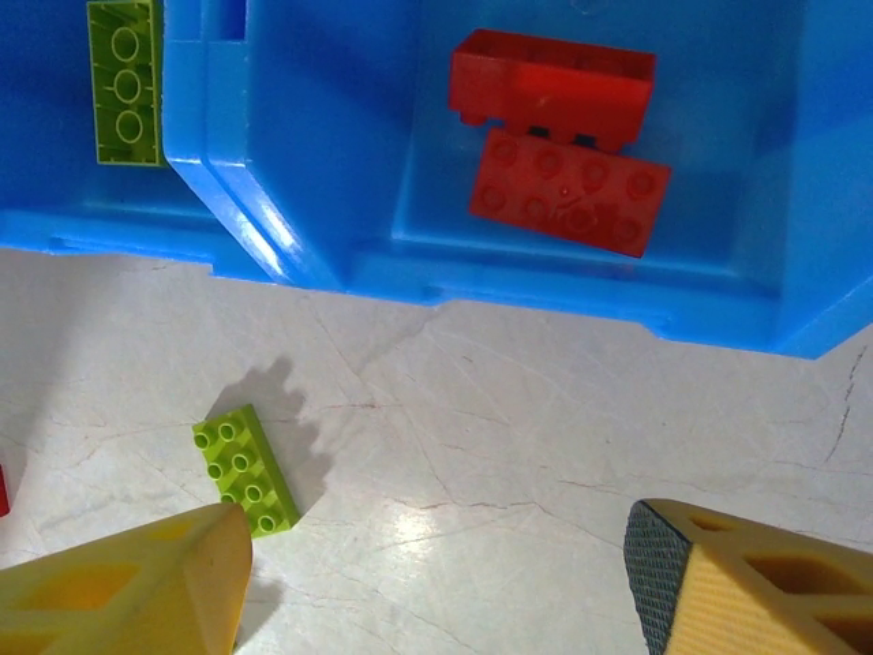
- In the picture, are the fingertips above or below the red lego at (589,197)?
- Below.
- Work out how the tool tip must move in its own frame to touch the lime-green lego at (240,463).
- 3.7 in left; 3.9 in down; 5.2 in forward.
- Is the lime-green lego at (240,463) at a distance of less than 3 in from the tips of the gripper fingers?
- No.
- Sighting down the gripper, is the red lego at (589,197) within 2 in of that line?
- No.
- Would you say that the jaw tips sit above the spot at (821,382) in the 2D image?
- No.
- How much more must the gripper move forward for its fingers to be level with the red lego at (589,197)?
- 4.6 in.
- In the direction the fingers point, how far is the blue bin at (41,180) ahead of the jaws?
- 6.4 in.
